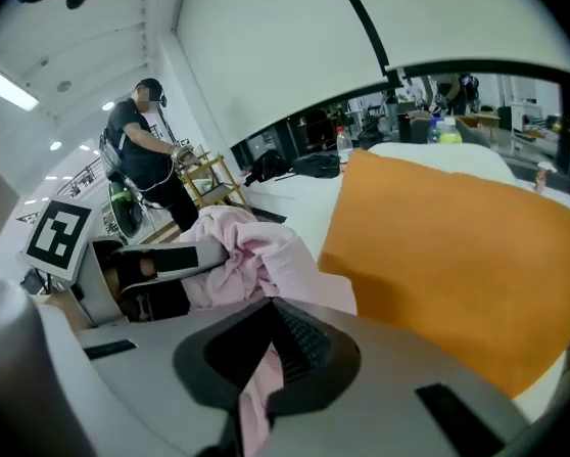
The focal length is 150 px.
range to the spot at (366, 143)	44.4 centimetres
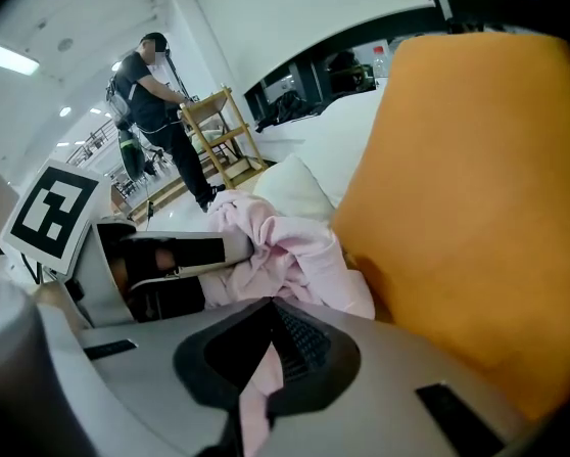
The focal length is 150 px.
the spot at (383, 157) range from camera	18.3 centimetres
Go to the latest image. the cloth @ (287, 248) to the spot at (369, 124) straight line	29.6 centimetres
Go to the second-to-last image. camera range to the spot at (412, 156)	26.8 centimetres
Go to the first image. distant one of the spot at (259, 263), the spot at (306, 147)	The spot at (306, 147)
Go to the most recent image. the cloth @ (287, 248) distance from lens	13.4 centimetres
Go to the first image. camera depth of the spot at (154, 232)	209.1 centimetres
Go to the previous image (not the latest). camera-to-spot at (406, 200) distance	19.5 centimetres
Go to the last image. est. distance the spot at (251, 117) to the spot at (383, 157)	180.0 centimetres
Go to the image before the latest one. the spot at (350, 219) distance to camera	31.1 centimetres
